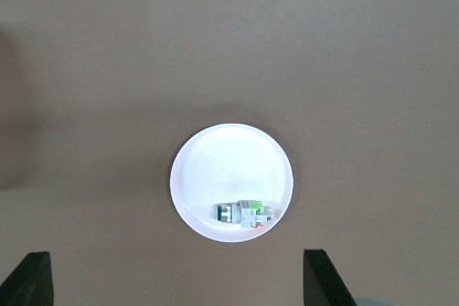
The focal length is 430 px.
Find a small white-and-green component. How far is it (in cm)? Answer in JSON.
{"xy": [245, 212], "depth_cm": 63.9}
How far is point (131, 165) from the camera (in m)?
0.659
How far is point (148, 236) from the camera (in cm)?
67.2
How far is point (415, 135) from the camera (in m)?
0.641
